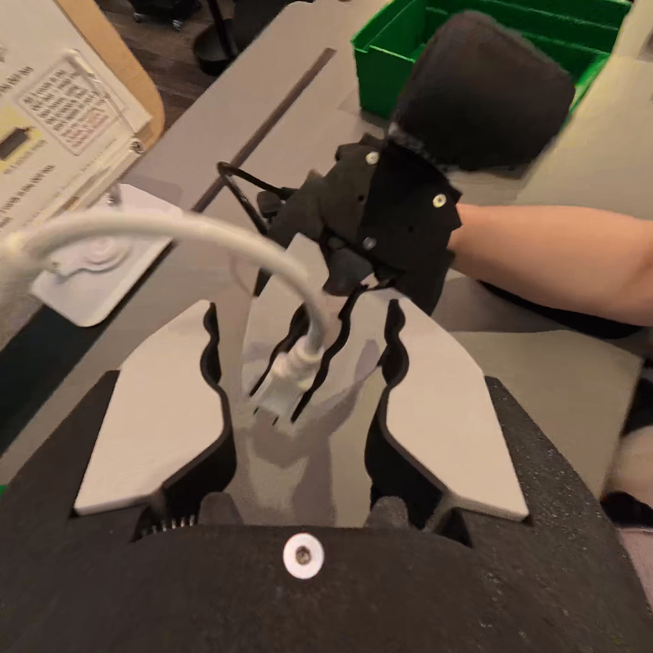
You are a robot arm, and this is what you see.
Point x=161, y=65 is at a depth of 186 cm.
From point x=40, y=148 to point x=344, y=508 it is 47 cm.
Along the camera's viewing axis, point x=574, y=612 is 5 cm out.
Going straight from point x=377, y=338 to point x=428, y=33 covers 66 cm.
